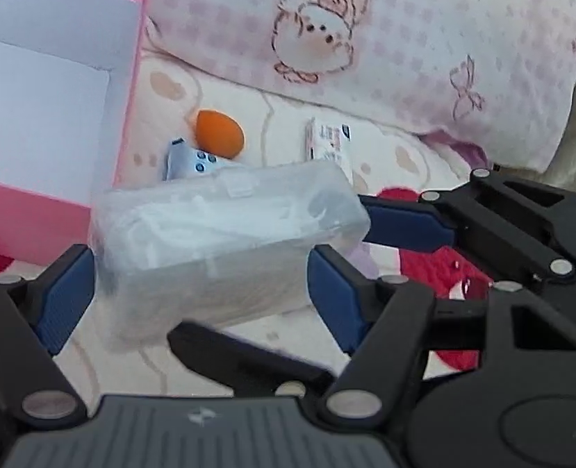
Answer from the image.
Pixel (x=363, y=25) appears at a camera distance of 20.6 inches.
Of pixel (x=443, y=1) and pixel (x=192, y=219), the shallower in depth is pixel (x=192, y=219).
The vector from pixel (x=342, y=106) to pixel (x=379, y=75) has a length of 2.2 inches.
